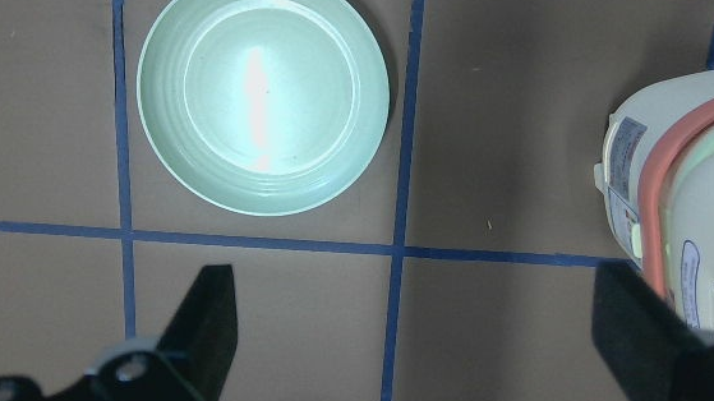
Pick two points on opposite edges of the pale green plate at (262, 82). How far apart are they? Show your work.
True size: about 20.5 cm
Opposite edges: (137, 91), (388, 91)
Size in the image = 388 - 137 = 251 px
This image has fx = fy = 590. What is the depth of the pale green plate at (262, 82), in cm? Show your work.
Depth = focal length * true size / size in the image = 590 * 20.5 / 251 = 48.2 cm
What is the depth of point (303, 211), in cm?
49.3
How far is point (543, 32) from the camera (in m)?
0.477
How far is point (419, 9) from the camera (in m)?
0.476
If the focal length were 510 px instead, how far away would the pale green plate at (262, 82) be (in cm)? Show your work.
Depth = focal length * true size / size in the image = 510 * 20.5 / 251 = 41.7 cm
